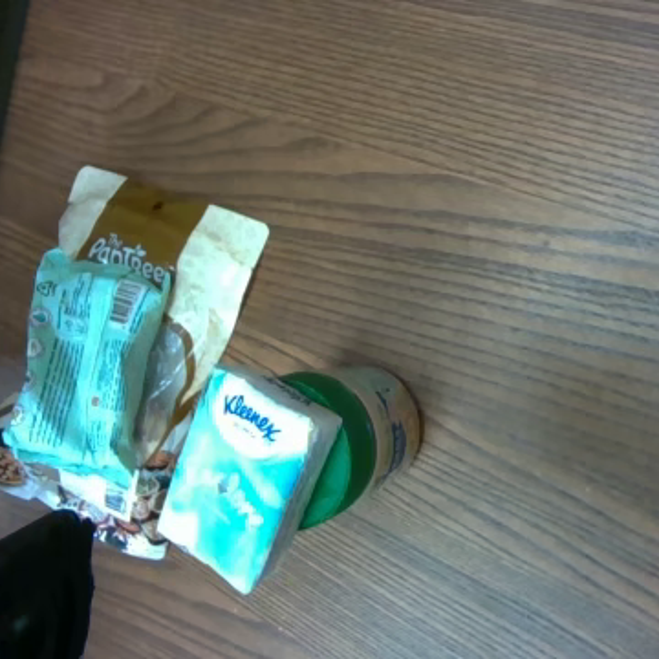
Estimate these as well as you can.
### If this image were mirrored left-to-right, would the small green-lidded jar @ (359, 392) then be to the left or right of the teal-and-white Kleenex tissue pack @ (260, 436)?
Left.

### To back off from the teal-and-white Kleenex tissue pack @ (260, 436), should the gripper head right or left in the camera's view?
Right.

